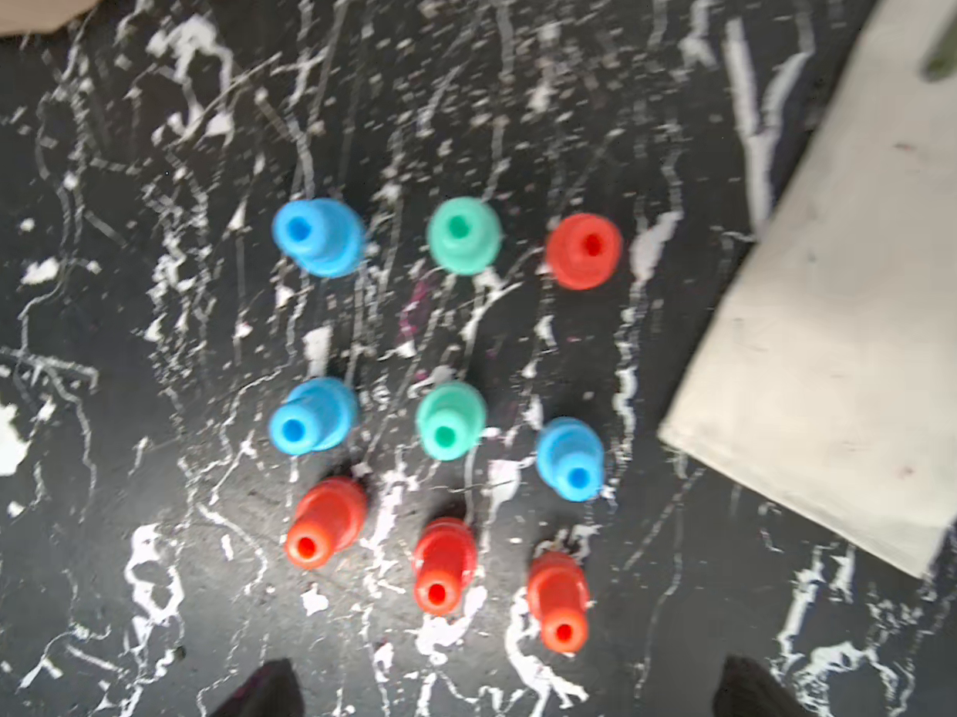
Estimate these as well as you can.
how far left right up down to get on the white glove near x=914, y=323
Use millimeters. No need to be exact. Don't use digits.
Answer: right by one hundred sixty-one millimetres, up by eighteen millimetres
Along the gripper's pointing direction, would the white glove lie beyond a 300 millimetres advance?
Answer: no
